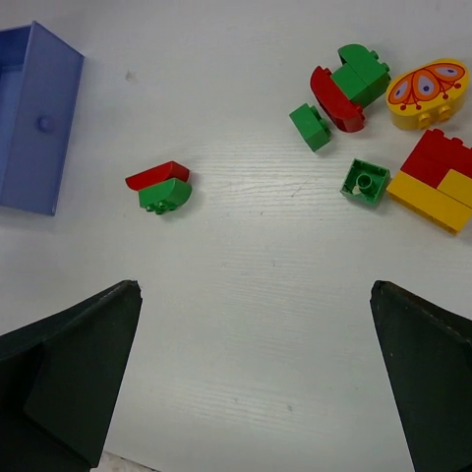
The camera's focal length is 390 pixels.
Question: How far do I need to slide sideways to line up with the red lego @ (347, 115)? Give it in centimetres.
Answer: It comes to 7.9 cm right.

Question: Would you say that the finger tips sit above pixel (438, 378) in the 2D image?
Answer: Yes.

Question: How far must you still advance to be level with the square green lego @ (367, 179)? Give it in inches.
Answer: Estimated 6.8 in.

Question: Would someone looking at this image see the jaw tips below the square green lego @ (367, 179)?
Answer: Yes.

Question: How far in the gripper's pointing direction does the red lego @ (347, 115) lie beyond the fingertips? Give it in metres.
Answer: Around 0.213 m forward.

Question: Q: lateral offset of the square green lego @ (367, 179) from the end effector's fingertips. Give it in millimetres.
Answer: I'd say 97 mm right.

